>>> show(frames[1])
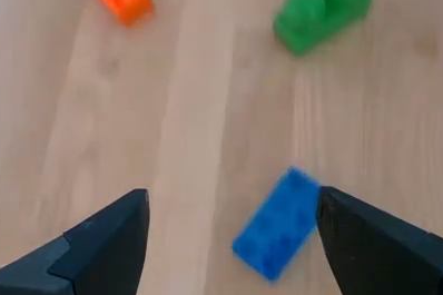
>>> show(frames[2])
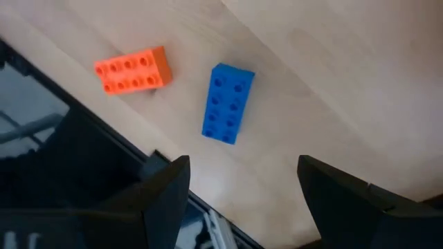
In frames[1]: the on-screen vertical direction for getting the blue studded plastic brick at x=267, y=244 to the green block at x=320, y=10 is up
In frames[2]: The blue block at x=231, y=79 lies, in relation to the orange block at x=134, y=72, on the right side of it in the image.
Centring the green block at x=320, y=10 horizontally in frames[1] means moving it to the left.
